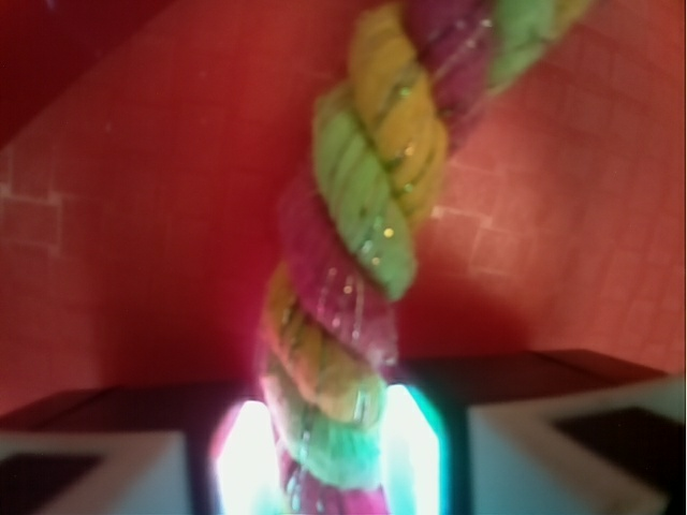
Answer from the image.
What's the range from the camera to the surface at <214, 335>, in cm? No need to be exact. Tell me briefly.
The camera sees the surface at <214, 335> at a depth of 7 centimeters.
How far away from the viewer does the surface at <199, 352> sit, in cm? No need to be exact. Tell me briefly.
The surface at <199, 352> sits 7 centimeters from the camera.
